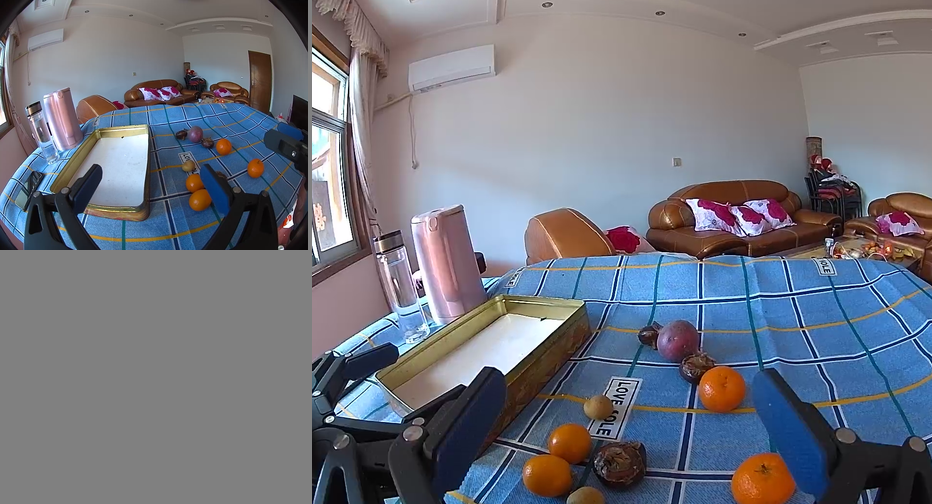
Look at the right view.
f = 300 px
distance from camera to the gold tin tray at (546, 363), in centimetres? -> 33.3 cm
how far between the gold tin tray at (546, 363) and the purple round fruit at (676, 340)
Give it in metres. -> 0.158 m
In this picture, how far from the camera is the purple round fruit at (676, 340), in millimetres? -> 327 mm
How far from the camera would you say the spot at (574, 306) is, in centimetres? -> 44.6 cm
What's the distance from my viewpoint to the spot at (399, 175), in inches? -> 80.0 in
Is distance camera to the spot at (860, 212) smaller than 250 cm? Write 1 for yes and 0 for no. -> 0
